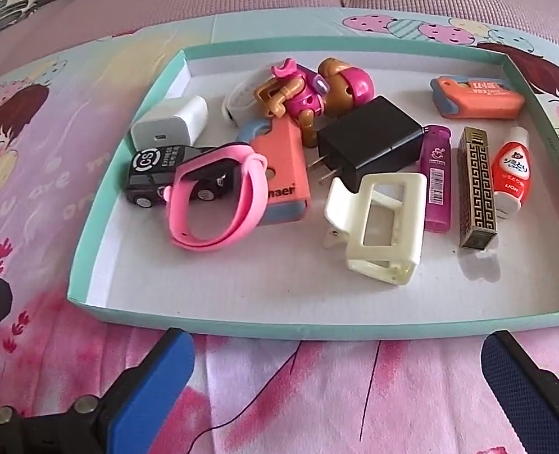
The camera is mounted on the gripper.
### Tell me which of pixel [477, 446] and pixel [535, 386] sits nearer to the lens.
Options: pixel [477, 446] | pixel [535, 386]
pixel [535, 386]

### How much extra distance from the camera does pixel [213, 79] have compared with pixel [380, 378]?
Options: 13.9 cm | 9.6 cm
13.9 cm

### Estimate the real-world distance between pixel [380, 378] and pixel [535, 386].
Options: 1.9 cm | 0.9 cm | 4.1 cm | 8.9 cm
8.9 cm

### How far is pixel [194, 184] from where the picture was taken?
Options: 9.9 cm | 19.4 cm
19.4 cm

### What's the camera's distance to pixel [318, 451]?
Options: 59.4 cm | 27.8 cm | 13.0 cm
13.0 cm

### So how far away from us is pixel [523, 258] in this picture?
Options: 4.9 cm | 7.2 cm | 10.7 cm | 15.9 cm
15.9 cm

